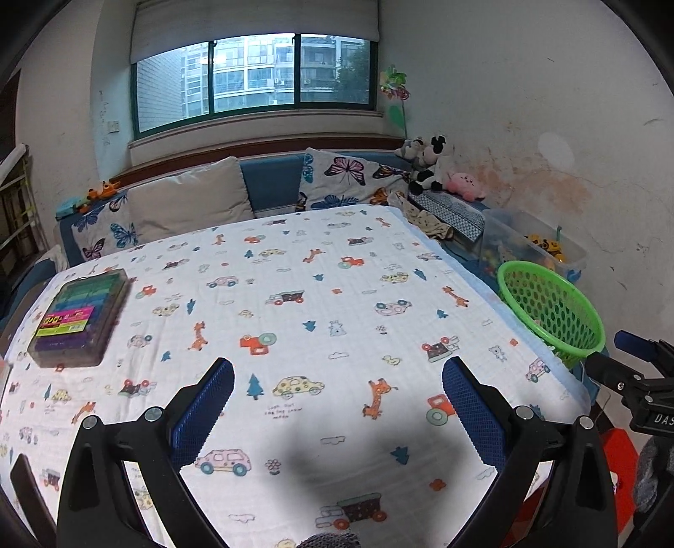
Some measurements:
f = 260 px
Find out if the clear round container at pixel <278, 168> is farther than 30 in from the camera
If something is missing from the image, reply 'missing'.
missing
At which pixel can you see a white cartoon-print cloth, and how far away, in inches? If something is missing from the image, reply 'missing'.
<320, 295>, 14.8 in
